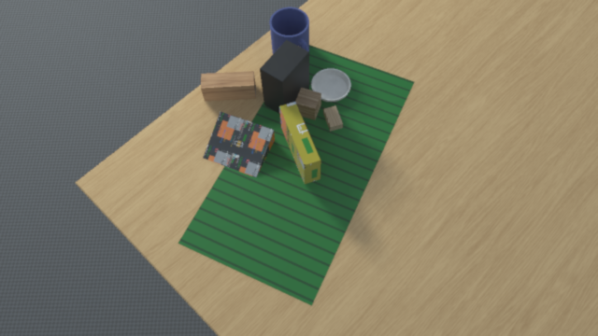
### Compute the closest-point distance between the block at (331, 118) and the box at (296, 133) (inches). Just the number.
2.1

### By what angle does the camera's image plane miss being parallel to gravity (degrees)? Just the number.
62

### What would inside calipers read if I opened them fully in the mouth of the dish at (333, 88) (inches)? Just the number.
2.8

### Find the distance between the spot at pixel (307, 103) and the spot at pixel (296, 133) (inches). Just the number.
3.7

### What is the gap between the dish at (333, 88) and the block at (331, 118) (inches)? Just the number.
0.6

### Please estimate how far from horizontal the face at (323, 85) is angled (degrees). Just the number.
0

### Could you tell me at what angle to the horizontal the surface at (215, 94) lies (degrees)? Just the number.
90

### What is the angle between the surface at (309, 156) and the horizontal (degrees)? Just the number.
0

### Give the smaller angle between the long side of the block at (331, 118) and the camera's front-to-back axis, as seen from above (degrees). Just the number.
14

